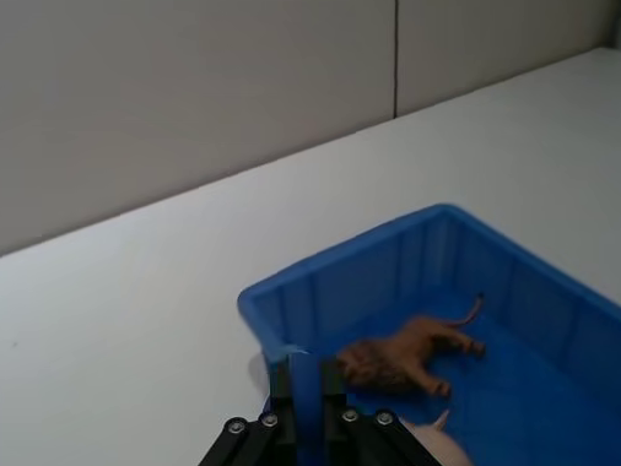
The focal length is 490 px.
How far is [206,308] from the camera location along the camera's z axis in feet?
1.268

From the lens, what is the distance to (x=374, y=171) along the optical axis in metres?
0.545

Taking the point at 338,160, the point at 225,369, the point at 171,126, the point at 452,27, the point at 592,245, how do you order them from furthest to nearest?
the point at 452,27
the point at 338,160
the point at 171,126
the point at 592,245
the point at 225,369

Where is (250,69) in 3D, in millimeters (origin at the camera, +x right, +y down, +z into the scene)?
(-64, -177, 510)

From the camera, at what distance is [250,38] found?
493 millimetres

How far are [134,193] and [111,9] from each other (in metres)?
0.185

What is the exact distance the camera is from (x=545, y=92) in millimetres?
689

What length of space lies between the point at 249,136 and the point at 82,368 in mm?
309

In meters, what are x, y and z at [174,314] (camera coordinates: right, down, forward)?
(-0.108, 0.065, 0.383)

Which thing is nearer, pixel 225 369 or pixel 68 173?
pixel 225 369

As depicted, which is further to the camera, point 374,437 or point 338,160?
point 338,160

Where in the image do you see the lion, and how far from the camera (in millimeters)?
(406,359), 294 millimeters

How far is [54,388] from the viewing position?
13.01 inches

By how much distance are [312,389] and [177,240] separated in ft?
1.080

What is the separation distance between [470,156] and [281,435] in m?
0.476

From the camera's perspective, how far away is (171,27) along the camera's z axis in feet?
1.455

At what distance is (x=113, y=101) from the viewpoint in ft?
1.468

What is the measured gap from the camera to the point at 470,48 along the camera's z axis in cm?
66.8
